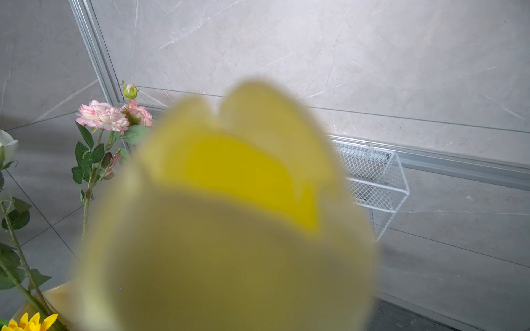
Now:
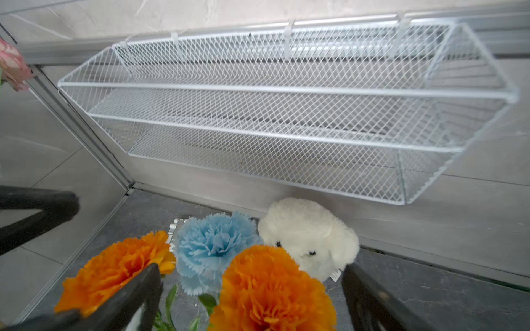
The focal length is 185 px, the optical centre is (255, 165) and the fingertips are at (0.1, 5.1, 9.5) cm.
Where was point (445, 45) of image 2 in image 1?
[391, 161]
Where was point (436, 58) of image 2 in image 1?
[387, 165]
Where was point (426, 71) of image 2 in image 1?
[384, 170]
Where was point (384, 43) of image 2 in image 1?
[362, 153]
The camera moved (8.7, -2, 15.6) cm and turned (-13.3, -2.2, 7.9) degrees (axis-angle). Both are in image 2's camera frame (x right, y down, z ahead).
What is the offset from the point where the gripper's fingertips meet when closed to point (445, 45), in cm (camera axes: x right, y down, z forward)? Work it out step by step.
Same point in image 1: (391, 161)
Lens distortion: small, but non-square pixels can throw off triangulation
Depth: about 17.0 cm
Right of the camera: about 17.6 cm
Down from the camera: about -10.3 cm
From the fingertips = (right, down, depth) - fingertips = (17.6, -10.3, 17.0) - (0.1, 5.1, 9.5) = (17.5, -15.4, 7.5) cm
Between the fingers? no
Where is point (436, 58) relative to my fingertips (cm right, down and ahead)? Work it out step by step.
Same point in image 1: (387, 165)
Lens distortion: small, but non-square pixels can throw off triangulation
Depth: about 17.7 cm
Right of the camera: about 17.4 cm
Down from the camera: about -9.6 cm
From the fingertips = (right, down, depth) - fingertips = (17.4, -9.6, 17.7) - (0.1, 5.1, 9.5) = (17.3, -14.7, 8.2) cm
Between the fingers? no
